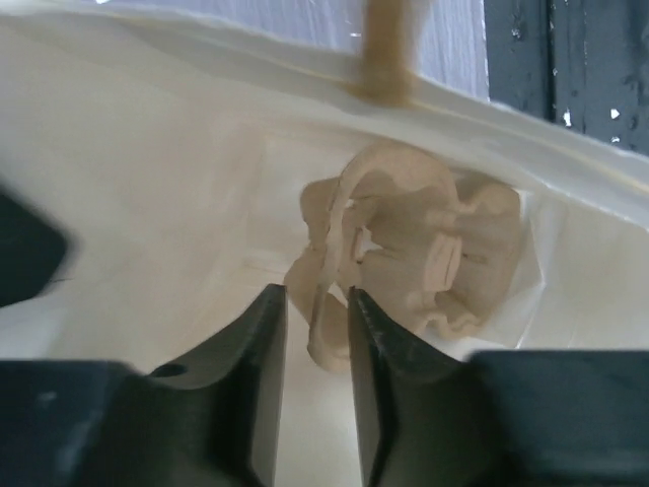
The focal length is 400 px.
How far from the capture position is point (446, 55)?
0.300 metres

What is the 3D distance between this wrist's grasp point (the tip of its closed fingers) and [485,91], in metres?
0.234

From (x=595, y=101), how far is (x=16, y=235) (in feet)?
1.094

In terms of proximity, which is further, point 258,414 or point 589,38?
point 589,38

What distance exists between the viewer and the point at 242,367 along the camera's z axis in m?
0.075

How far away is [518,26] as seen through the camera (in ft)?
0.942

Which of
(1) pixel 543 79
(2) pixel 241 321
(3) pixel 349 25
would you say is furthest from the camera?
(3) pixel 349 25

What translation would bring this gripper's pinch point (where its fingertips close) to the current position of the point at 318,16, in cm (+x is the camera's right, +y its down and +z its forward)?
(-0.2, -20.6, 17.4)

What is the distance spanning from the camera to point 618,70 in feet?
0.874

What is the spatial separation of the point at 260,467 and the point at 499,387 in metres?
0.070

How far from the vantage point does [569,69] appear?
0.276 metres

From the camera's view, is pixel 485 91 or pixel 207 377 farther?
pixel 485 91

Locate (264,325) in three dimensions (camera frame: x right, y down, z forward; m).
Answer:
(-0.016, 0.020, 0.102)

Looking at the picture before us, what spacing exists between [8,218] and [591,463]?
3.31 inches

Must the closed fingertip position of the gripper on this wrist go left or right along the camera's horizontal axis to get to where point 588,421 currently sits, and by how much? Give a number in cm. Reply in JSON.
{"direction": "right", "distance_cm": 2.4}

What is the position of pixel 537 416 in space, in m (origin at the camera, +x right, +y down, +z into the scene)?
(0.017, 0.014, 0.031)

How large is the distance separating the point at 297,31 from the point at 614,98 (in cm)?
24.3

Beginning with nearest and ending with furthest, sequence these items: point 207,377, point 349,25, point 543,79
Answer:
point 207,377 → point 543,79 → point 349,25

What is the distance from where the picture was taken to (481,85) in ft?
0.973

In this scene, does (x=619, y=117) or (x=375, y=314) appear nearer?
(x=375, y=314)

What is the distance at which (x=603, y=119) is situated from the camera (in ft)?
0.904

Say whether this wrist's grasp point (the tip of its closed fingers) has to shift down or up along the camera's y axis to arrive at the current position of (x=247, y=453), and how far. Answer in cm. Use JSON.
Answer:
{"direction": "down", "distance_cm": 1.9}

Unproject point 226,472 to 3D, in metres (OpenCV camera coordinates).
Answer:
(-0.017, 0.039, 0.067)

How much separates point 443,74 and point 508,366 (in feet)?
1.027

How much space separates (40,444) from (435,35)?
0.338m

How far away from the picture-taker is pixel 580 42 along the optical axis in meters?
0.270

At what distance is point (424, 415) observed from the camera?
5.1 cm
